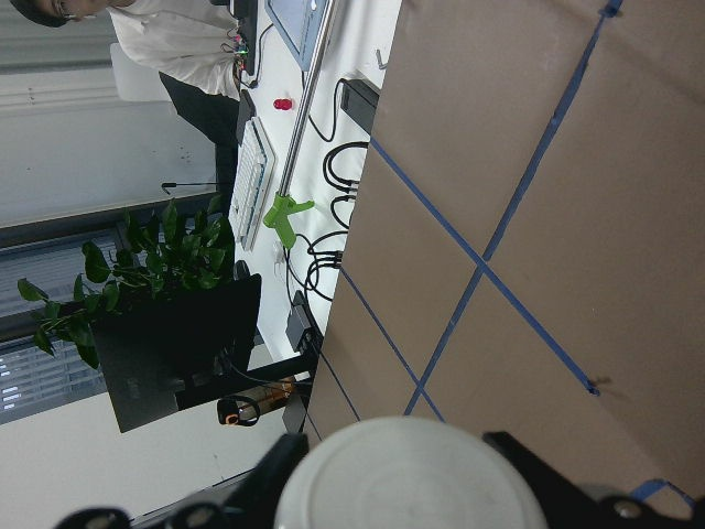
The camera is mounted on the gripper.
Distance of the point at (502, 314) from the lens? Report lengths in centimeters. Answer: Its depth is about 52.4 centimeters.
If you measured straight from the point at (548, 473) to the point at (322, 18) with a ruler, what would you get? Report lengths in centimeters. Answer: I'd say 77.4 centimeters.
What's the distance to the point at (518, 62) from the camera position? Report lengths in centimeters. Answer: The point at (518, 62) sits about 43.5 centimeters away.
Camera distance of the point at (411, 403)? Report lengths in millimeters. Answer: Roughly 735 millimeters.
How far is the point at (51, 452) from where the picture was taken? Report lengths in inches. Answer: Around 86.2 inches.
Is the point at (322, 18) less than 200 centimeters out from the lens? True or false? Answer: True
